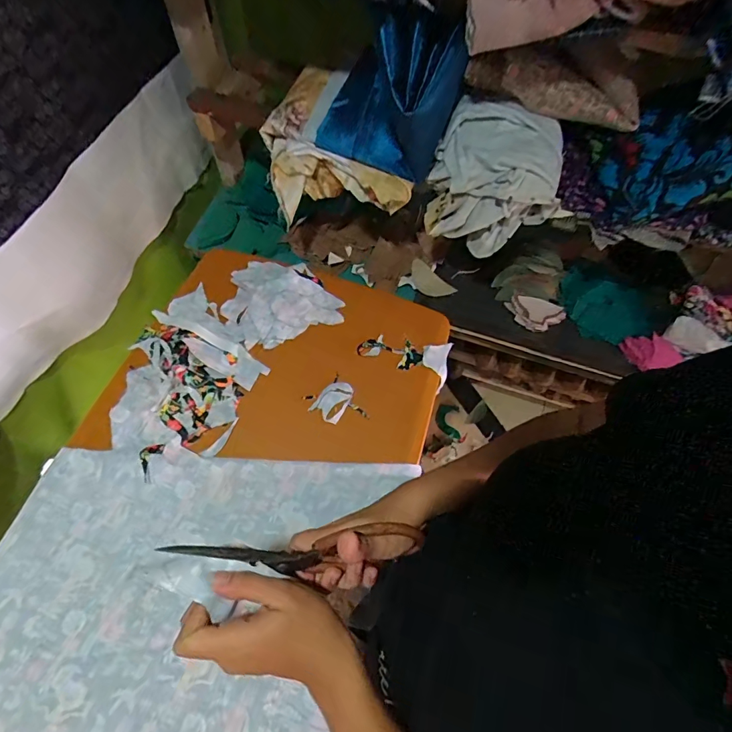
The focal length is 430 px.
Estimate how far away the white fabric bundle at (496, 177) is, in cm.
66.3
